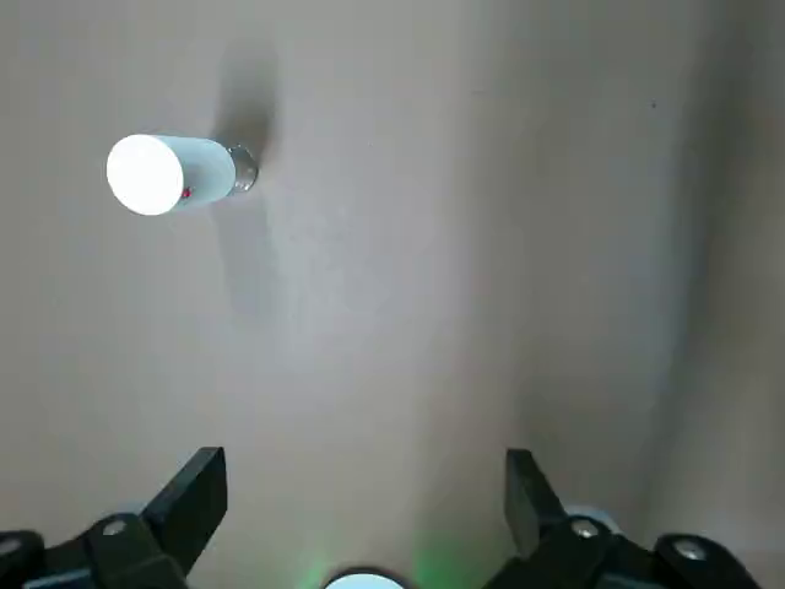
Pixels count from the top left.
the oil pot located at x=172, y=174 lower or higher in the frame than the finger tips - Higher
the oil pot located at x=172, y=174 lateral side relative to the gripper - Left
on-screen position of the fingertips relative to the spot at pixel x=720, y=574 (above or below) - Above
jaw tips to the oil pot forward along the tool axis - 215mm
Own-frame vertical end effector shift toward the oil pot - Up
